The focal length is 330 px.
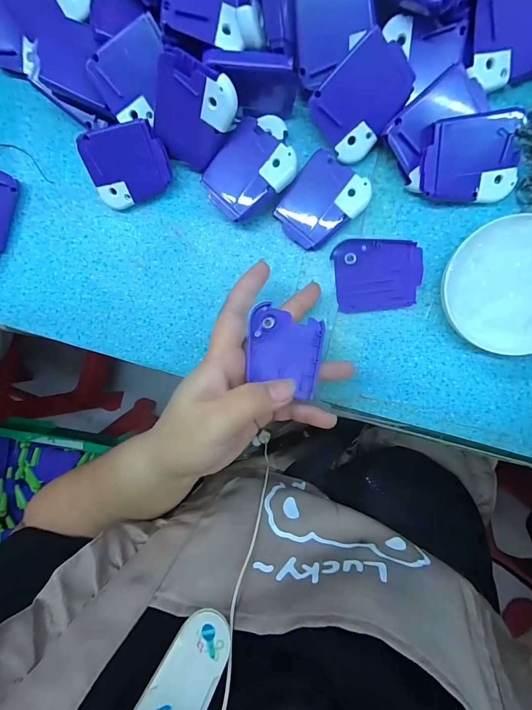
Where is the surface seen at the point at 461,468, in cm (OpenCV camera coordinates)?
(23.3, 13.6, 39.2)

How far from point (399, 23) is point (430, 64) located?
0.03 metres

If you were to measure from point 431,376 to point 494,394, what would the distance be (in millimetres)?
48

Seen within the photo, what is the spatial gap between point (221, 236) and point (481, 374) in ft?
0.75

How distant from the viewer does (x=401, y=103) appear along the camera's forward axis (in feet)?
0.71

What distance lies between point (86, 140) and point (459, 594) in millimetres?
417

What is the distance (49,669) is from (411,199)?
0.35m

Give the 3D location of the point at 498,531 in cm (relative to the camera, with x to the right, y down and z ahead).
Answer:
(51.9, 39.3, 73.3)

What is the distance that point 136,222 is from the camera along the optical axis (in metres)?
0.28

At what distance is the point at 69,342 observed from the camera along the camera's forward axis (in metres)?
0.29

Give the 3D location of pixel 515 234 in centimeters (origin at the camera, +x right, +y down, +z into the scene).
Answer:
(16.9, -8.2, 22.2)

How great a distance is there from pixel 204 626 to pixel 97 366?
907 millimetres

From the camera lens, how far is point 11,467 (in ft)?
2.03

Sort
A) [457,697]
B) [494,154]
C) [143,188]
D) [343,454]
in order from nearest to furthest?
[457,697] < [494,154] < [143,188] < [343,454]

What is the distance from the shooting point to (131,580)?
0.20 meters

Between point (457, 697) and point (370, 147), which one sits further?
point (370, 147)

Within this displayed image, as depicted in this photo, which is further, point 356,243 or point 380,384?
point 380,384

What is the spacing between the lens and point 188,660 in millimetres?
159

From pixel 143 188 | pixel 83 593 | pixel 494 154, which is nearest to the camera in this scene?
pixel 83 593

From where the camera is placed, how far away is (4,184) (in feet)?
0.89

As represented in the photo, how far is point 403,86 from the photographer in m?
0.21

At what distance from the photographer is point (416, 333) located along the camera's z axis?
25.3 cm

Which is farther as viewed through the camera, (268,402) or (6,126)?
(6,126)
